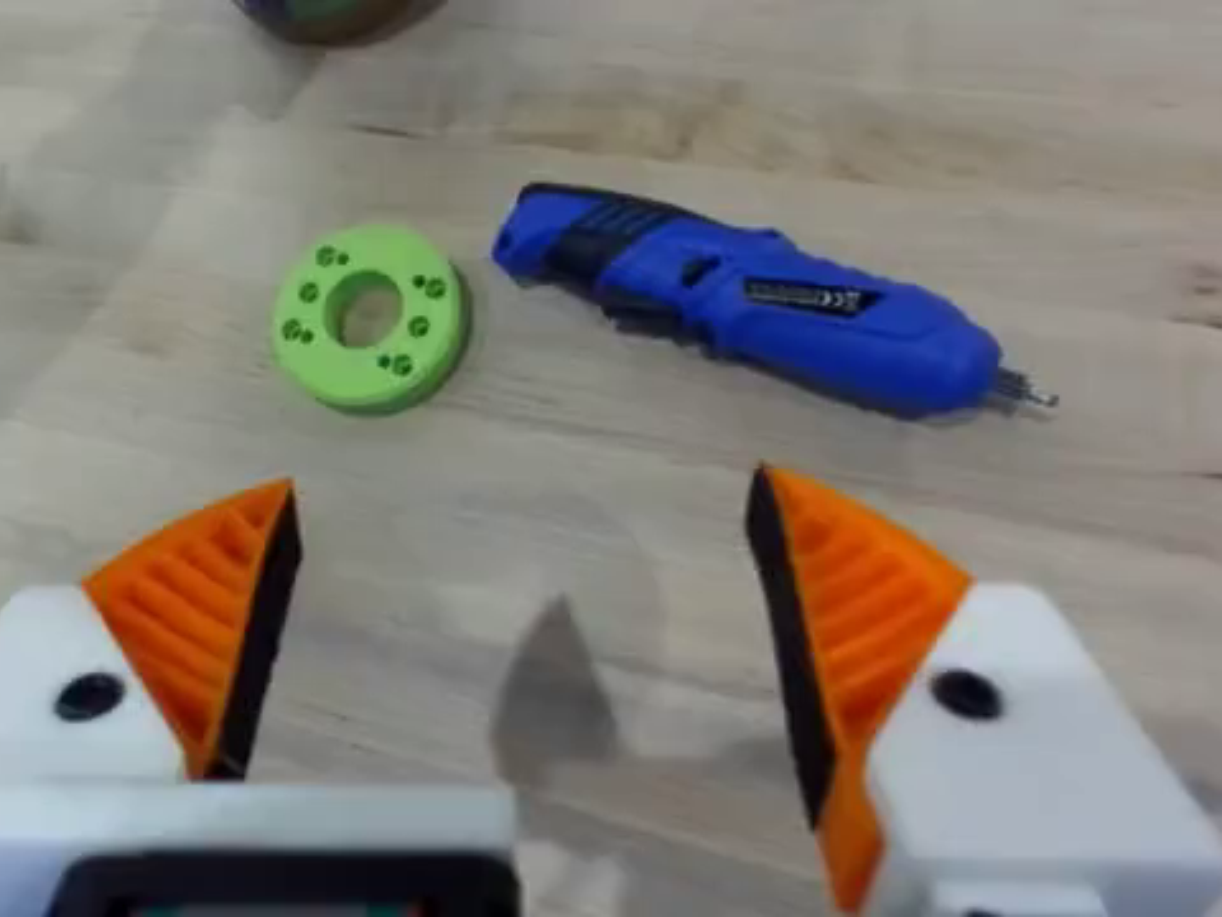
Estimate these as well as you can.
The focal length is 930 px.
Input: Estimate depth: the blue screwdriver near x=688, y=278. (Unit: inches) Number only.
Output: 14.6
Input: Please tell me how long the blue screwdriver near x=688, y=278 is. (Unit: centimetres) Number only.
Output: 22.1
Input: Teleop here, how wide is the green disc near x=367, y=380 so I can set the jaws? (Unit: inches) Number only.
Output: 3.3
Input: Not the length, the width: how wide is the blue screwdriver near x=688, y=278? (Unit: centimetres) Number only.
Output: 4.6
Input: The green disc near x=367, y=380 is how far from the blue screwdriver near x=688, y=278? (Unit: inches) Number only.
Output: 5.6
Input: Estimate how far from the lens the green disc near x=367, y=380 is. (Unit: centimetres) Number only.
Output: 40.8
